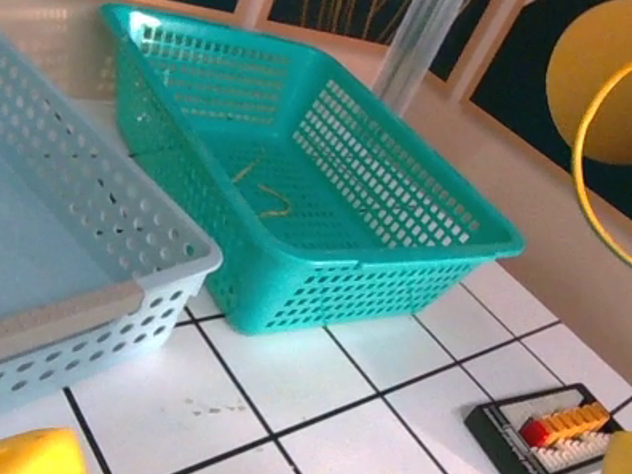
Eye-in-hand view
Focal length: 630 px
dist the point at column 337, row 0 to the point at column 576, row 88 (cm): 29.0
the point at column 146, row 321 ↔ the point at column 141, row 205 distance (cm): 7.9
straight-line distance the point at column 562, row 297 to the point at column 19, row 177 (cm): 57.4
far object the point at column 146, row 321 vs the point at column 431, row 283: point at column 431, row 283
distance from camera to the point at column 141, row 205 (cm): 40.0
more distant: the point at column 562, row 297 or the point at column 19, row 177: point at column 562, row 297
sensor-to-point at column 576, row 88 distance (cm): 69.8
